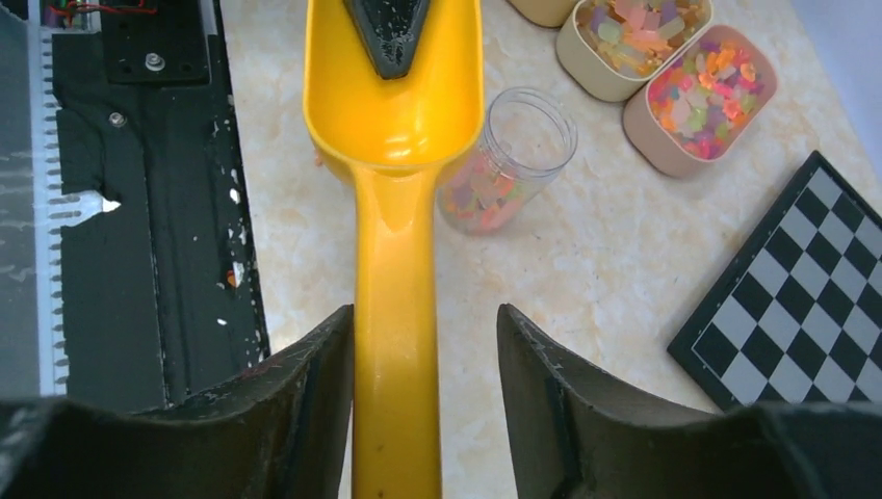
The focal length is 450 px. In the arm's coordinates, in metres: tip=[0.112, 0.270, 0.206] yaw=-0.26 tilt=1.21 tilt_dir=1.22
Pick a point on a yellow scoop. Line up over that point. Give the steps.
Yellow scoop: at (396, 127)
Where the gripper would land: (364, 364)
Error right in the picture ~ -0.012 m (as if seen from straight overhead; perspective puts the point's pixel right of the landing spot)
Error up in the picture ~ 0.073 m
Picture right, in the arm's axes = (cos(yaw), sin(yaw)) = (cos(-0.26), sin(-0.26)) = (0.966, -0.257)
Picture up, in the arm's axes = (-sin(yaw), cos(yaw)) = (0.257, 0.966)
Move = error right * picture right + error up * picture up = -0.012 * (0.966, -0.257) + 0.073 * (0.257, 0.966) = (0.007, 0.074) m
Goal = tip + move = (0.112, 0.270) + (0.007, 0.074) = (0.119, 0.344) m
Length of the move = sqrt(0.007**2 + 0.074**2) = 0.074 m
Lined up before moving (within 0.02 m)? 0.074 >= 0.02, so no
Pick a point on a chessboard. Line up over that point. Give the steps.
Chessboard: at (776, 340)
Where the gripper would land: (364, 364)
Error right in the picture ~ 0.367 m
Error up in the picture ~ 0.029 m
Picture right, in the arm's axes = (cos(yaw), sin(yaw)) = (cos(-0.26), sin(-0.26)) = (0.966, -0.257)
Picture up, in the arm's axes = (-sin(yaw), cos(yaw)) = (0.257, 0.966)
Move = error right * picture right + error up * picture up = 0.367 * (0.966, -0.257) + 0.029 * (0.257, 0.966) = (0.362, -0.066) m
Goal = tip + move = (0.112, 0.270) + (0.362, -0.066) = (0.474, 0.204) m
Length of the move = sqrt(0.362**2 + (-0.066)**2) = 0.368 m
Lined up before moving (within 0.02 m)? 0.368 >= 0.02, so no
